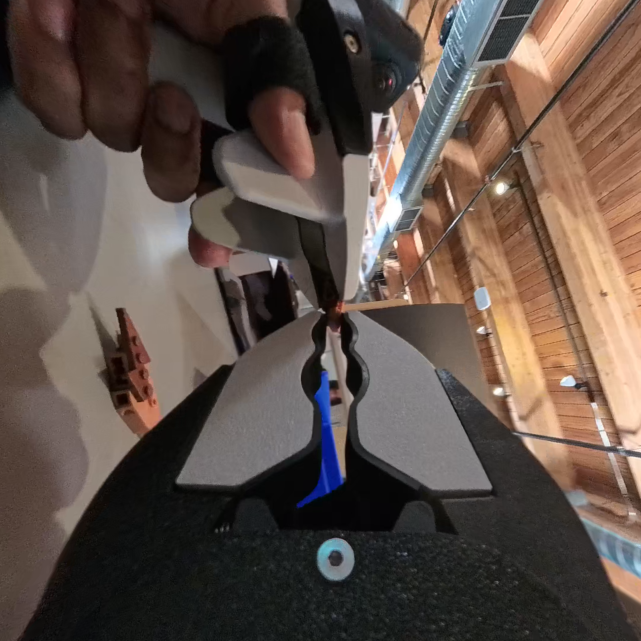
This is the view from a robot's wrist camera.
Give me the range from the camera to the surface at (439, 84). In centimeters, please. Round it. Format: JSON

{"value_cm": 308}

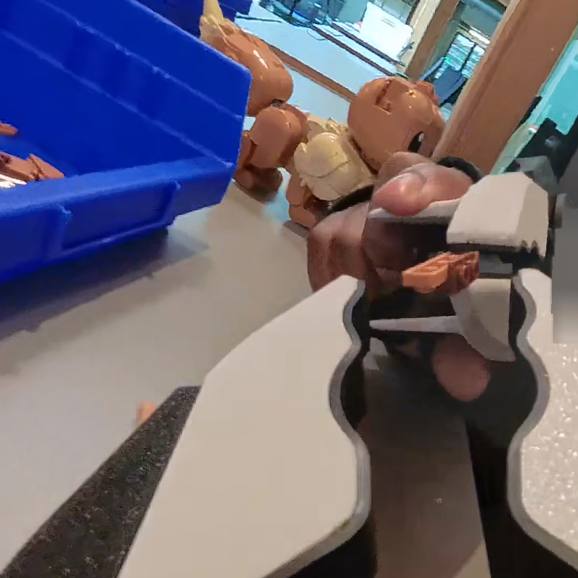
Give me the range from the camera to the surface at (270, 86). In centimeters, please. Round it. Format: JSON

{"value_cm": 48}

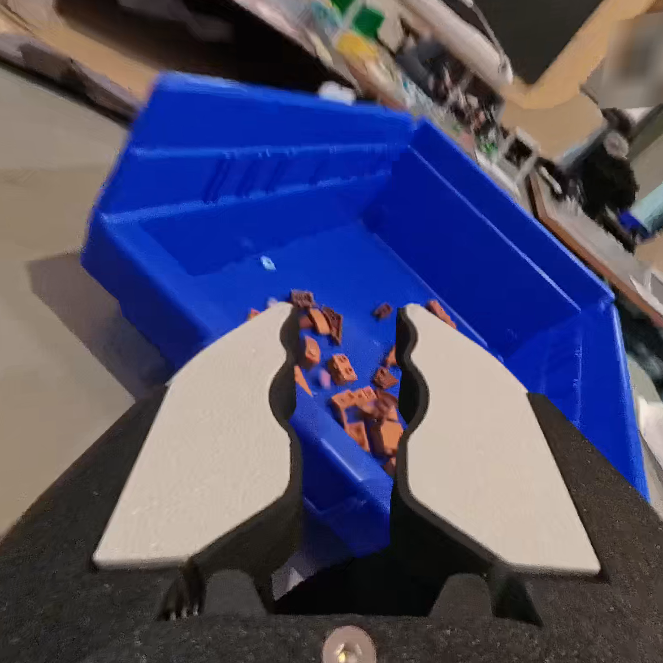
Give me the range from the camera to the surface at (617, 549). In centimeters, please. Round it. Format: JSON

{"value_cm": 6}

